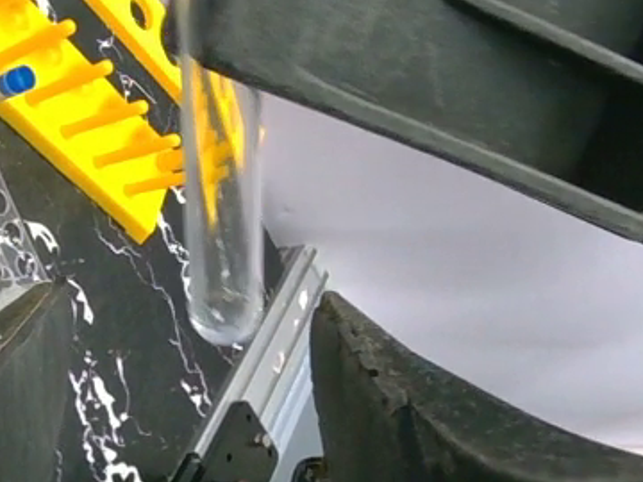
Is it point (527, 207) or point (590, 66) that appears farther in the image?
point (527, 207)

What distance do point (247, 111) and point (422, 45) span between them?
0.03m

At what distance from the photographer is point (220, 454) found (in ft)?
1.89

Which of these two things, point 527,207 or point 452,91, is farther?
point 527,207

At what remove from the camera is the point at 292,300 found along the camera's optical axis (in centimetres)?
71.3

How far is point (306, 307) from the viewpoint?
2.412ft

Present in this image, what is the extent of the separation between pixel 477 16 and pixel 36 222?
1.283 feet

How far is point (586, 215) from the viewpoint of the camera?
0.441 feet

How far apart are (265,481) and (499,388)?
0.939ft

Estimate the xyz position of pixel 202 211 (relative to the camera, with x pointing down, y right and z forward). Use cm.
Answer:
(-0.5, -1.9, 12.0)

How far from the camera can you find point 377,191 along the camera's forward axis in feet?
2.28

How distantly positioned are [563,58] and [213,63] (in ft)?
0.20

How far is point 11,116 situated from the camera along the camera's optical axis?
0.44 m

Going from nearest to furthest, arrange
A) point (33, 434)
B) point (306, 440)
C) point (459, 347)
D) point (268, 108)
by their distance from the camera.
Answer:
point (33, 434) → point (268, 108) → point (306, 440) → point (459, 347)

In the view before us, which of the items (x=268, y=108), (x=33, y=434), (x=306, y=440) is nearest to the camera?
(x=33, y=434)

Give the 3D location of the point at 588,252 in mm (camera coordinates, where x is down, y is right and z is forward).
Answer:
(9, 215, 677)

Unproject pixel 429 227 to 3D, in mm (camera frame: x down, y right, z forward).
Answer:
(-12, 92, 703)

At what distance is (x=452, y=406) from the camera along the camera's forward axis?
0.304ft

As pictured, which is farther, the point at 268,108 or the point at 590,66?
the point at 268,108

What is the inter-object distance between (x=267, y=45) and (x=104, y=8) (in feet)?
1.11

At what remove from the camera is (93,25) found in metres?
0.53

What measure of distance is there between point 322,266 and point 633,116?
24.76 inches

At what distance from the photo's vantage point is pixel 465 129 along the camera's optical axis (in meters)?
0.13
